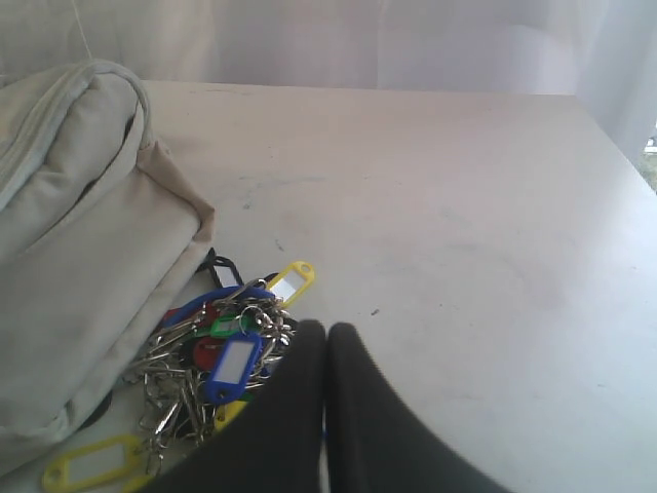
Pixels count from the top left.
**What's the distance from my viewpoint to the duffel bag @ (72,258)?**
The camera is 12.8 inches from the duffel bag @ (72,258).

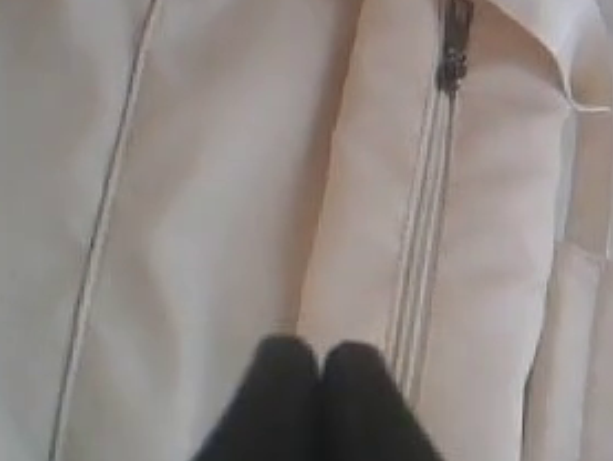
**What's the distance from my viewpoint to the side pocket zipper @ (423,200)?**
The camera is 13.7 inches from the side pocket zipper @ (423,200).

